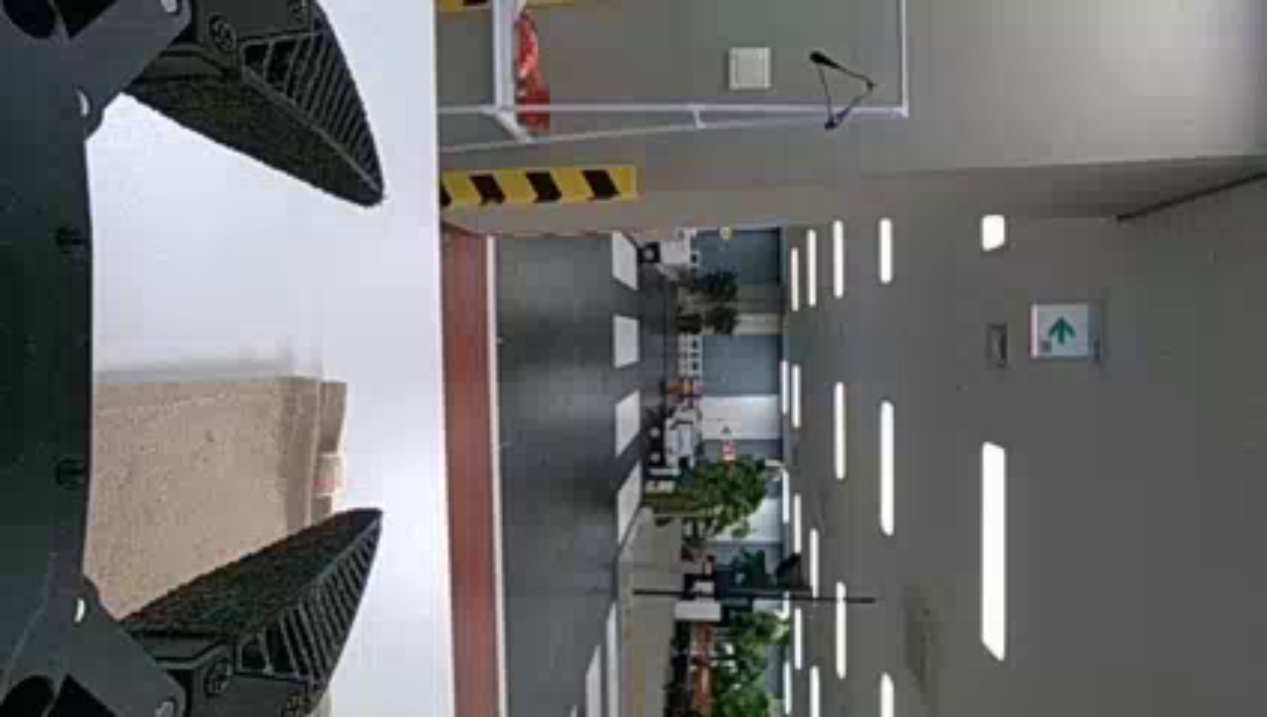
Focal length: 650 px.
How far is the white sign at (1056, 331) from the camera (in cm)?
261.0
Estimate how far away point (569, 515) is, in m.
4.571
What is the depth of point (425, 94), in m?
0.548
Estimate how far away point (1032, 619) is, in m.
3.393
